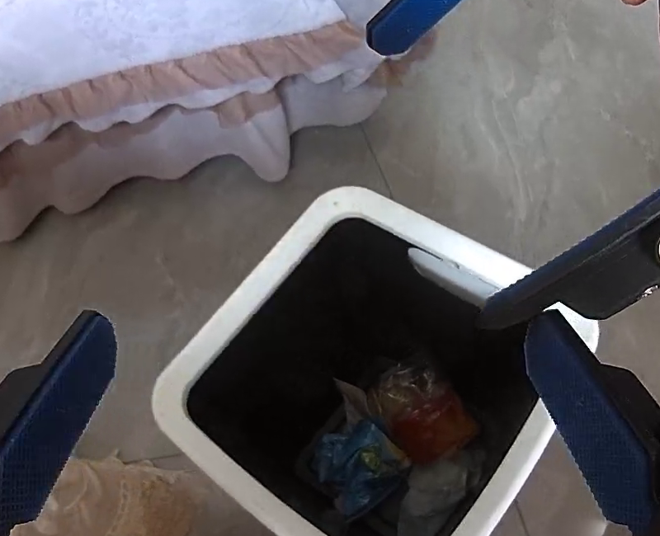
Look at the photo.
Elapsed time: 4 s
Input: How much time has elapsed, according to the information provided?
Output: The elapsed time is 4 seconds.
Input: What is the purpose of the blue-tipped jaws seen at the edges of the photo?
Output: They are normally used for gripping and holding objects.
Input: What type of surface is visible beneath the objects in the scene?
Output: A grey tiled floor
Input: How far away does the point at column 145, row 16 sit from the point where this was shot?
Output: Relative to the camera, the point at column 145, row 16 sits at a depth of 473 mm.
Input: Distance of the grey tile floor near column 520, row 90 from the lens?
Output: Seen from the camera, the grey tile floor near column 520, row 90 lies at a depth of 755 mm.
Input: How far into the scene is the point at column 462, row 416, counting from the camera?
Output: The image puts the point at column 462, row 416 at a depth of 469 mm.
Input: depth from camera for the point at column 636, row 117
Output: The camera's distance to the point at column 636, row 117 comes out to 686 mm.
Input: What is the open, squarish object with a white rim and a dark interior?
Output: A trash bin
